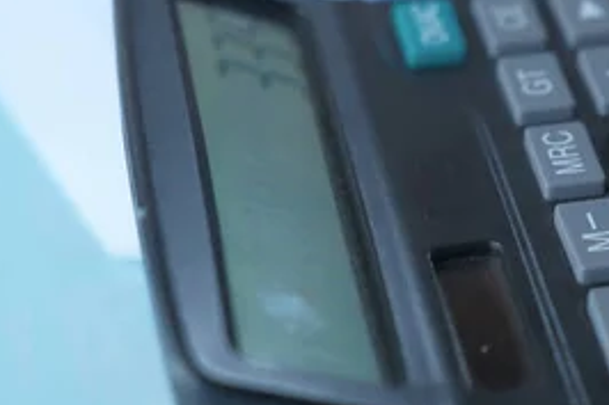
| farther from viewpoint the surface at x=317, y=310 vs the surface at x=596, y=44 | The surface at x=596, y=44. |
| distance camera to the surface at x=255, y=186 | 32 centimetres. |
| distance camera to the calculator screen seen at x=273, y=200 | 32 centimetres. |
| point-to-point distance the surface at x=317, y=310–the calculator screen seen at x=273, y=200 | 2 centimetres. |
